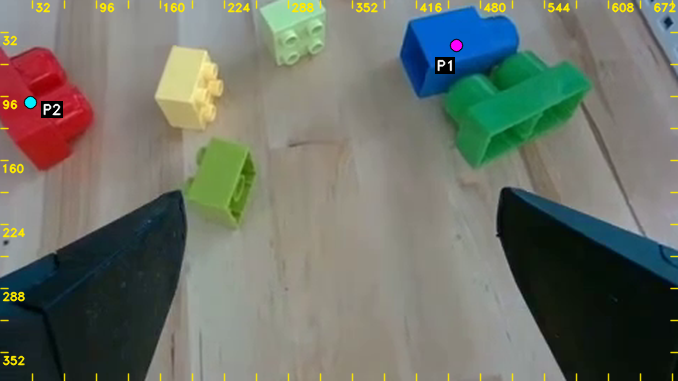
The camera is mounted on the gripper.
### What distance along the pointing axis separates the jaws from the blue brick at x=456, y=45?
145 mm

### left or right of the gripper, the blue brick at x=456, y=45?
Right

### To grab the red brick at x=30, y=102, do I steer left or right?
Left

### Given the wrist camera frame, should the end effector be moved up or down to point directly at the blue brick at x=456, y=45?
Up

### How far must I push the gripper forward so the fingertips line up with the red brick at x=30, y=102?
123 mm

